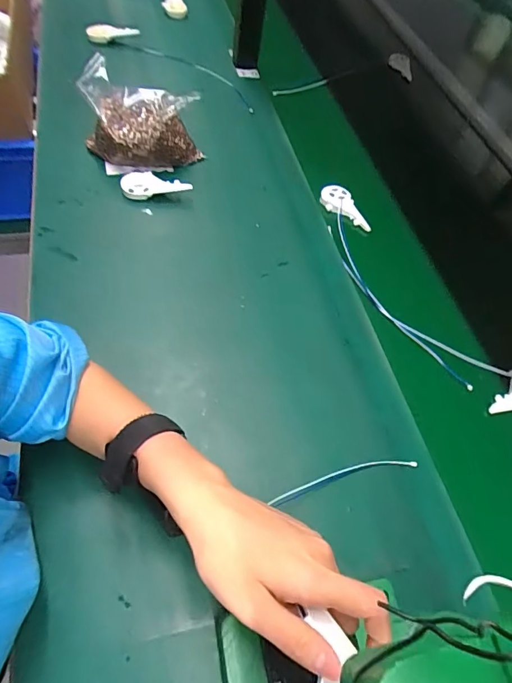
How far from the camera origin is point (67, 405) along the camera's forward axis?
334mm

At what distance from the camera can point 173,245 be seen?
1.910 feet

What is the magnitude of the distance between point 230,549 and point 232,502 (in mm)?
28

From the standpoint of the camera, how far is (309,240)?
1.947 feet

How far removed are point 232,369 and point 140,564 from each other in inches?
7.98

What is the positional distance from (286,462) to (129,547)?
158mm

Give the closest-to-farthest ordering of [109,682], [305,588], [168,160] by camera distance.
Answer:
[305,588] → [109,682] → [168,160]

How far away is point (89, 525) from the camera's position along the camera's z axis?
14.76 inches

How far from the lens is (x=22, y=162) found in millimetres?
842

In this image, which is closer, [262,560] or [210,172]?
[262,560]

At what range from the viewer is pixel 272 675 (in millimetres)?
290

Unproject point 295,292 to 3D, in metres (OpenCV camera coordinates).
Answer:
(0.049, -0.060, 0.542)

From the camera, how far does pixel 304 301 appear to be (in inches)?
21.02

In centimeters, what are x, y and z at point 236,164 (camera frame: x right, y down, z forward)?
(-3.1, -27.9, 69.0)

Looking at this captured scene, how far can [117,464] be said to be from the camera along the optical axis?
0.994 feet

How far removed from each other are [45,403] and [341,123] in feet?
2.367

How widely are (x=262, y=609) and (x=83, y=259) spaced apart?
17.86 inches

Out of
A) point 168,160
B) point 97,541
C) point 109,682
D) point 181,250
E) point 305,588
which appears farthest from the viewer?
point 168,160

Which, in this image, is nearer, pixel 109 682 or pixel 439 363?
pixel 109 682

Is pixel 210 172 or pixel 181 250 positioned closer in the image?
pixel 181 250

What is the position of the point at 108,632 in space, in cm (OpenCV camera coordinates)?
(-11.3, 22.3, 33.4)

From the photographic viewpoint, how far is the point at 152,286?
1.760ft

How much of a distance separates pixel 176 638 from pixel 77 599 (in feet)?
0.276
